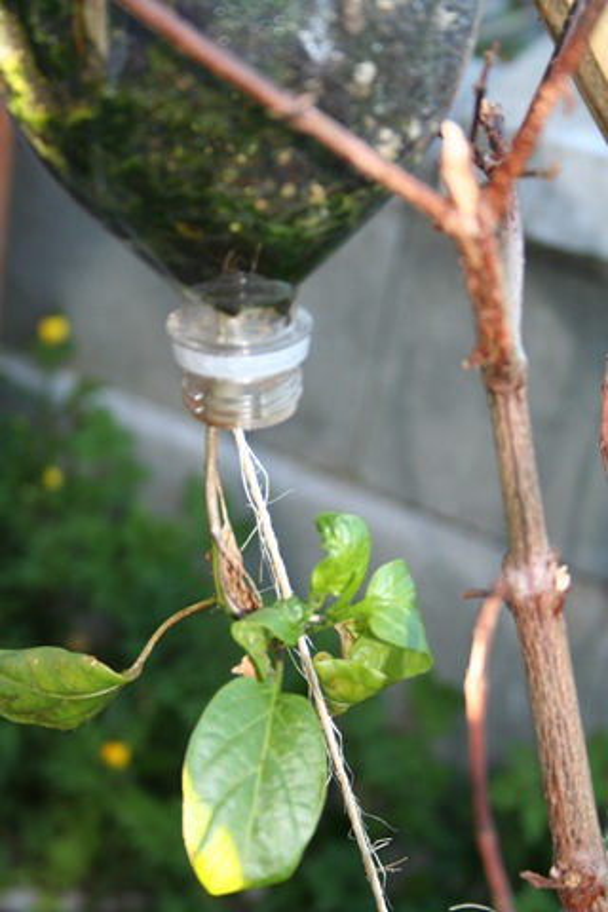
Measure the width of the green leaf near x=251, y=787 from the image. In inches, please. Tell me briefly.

My estimate is 1.2 inches.

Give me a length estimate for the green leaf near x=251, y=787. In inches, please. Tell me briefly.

Around 1.8 inches, longest side.

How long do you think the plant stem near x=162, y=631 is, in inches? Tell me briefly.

1.1 inches or so.

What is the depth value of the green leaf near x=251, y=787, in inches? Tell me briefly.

The depth is 16.9 inches.

